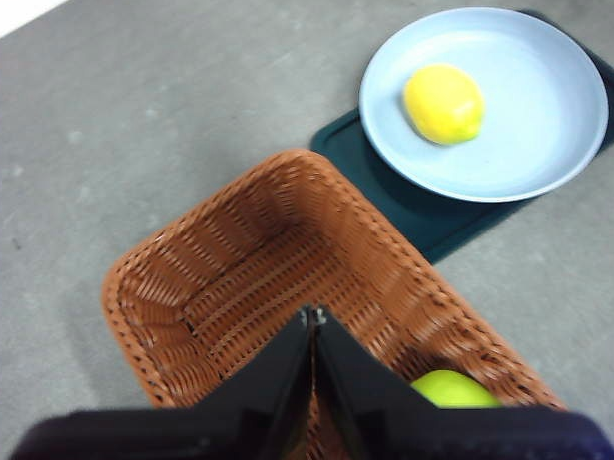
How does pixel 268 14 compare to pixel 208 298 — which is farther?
pixel 268 14

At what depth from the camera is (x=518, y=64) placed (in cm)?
43.4

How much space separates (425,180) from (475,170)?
0.147ft

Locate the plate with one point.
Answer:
[545,119]

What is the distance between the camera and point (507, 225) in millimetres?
375

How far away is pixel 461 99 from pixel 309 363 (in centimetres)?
32.0

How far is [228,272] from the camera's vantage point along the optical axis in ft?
1.262

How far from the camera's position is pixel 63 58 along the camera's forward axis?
542mm

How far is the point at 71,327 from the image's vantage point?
0.398 m

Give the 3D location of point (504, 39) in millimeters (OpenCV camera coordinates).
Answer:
(194, -187, 444)

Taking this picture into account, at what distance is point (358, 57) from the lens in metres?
0.477

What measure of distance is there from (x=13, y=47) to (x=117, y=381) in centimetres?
44.8

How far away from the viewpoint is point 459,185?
1.279 ft

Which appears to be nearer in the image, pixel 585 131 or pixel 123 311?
pixel 123 311

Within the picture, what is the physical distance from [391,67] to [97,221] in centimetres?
32.3

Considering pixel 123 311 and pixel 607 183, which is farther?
pixel 607 183

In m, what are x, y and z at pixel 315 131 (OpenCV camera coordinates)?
(0.009, -0.098, 0.446)

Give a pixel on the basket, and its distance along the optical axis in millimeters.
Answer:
(237, 278), 381 millimeters

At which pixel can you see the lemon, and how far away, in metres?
[444, 104], 0.375 metres

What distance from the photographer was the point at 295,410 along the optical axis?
97 millimetres
